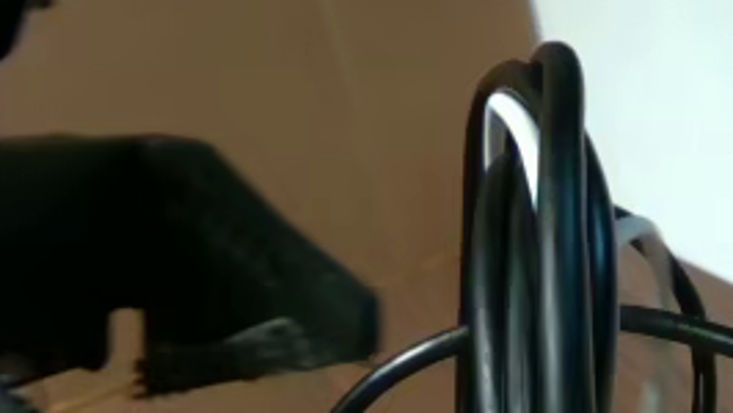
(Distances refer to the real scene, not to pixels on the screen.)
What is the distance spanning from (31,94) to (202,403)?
32.6 cm

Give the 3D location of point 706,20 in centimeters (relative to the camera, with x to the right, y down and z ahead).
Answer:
(27.4, -15.0, 68.5)

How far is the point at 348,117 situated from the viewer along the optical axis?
96.1 cm

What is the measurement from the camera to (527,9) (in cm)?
98.5

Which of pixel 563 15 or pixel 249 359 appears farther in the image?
pixel 563 15

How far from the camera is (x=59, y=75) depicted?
0.887 m

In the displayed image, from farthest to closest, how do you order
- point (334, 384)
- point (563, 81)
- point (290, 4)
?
point (290, 4) > point (334, 384) > point (563, 81)

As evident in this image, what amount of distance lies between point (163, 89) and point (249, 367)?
2.375 ft

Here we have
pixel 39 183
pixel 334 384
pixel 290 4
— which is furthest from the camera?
pixel 290 4

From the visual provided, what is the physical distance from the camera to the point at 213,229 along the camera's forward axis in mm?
223

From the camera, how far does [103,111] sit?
2.962 ft

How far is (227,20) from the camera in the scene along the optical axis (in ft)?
2.990

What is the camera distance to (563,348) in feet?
0.256

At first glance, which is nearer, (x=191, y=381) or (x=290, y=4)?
(x=191, y=381)

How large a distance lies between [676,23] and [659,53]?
45 millimetres

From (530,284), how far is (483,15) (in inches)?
36.31

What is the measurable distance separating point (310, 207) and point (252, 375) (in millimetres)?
752

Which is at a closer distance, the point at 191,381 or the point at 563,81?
the point at 563,81

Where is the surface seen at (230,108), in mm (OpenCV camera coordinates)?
(-131, -98, 931)

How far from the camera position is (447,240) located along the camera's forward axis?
3.356 ft

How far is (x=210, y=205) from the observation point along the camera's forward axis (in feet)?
0.735

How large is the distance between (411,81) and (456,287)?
0.744ft

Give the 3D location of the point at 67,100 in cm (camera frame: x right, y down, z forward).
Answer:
(-27.3, -9.9, 89.3)
